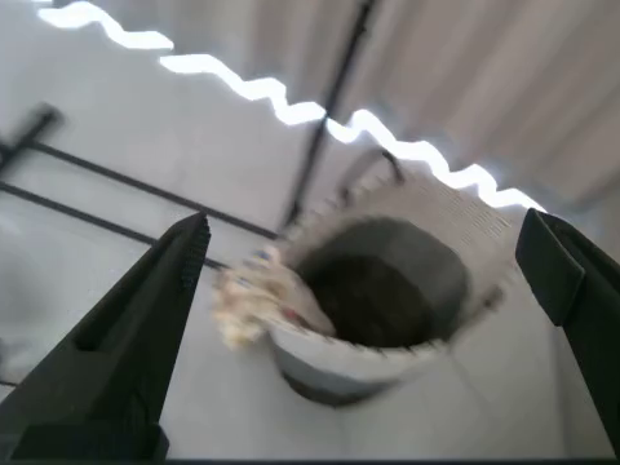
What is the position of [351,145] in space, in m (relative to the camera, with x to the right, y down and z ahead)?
(0.144, -0.294, 1.407)

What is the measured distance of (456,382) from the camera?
1092 millimetres

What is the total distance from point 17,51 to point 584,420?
6.249 feet

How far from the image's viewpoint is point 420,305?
3.381 feet

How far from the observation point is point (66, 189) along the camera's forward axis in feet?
3.602

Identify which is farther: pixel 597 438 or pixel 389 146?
pixel 389 146

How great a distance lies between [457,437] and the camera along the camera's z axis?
3.348 ft

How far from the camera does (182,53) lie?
4.614ft

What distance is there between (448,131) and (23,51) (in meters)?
1.346

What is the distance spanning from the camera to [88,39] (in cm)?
134.0

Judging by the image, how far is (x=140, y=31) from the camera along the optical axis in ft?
4.592

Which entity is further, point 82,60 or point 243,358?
point 82,60

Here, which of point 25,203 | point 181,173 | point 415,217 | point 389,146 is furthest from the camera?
point 389,146

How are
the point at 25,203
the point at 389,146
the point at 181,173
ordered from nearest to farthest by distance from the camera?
1. the point at 25,203
2. the point at 181,173
3. the point at 389,146

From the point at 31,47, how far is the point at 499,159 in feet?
5.026

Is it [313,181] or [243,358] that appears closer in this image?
[243,358]

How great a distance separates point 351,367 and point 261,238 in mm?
583

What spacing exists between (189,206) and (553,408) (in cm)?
116.1

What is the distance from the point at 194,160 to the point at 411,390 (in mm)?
875

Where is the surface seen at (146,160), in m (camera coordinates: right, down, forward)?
(-0.457, -0.201, 1.197)

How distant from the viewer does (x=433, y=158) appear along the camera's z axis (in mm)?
1470

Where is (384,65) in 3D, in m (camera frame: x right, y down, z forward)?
(0.238, -0.531, 1.312)

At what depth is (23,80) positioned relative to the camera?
121.8 centimetres
